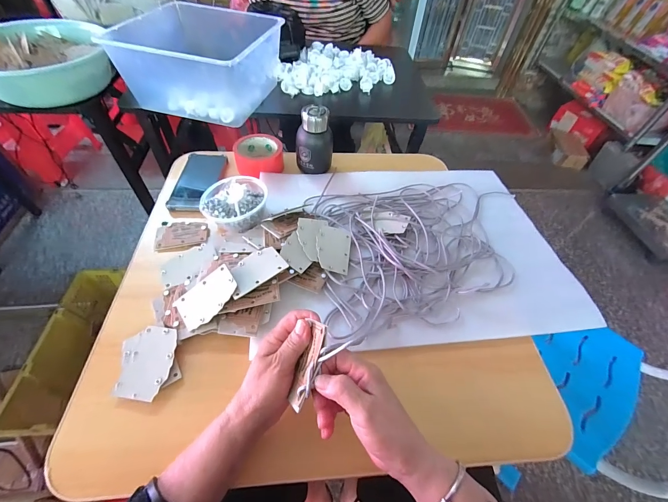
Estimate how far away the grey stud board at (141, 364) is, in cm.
37.1
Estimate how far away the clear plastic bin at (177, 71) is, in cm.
73.6
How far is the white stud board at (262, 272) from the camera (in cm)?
42.7
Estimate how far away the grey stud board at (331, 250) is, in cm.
47.9
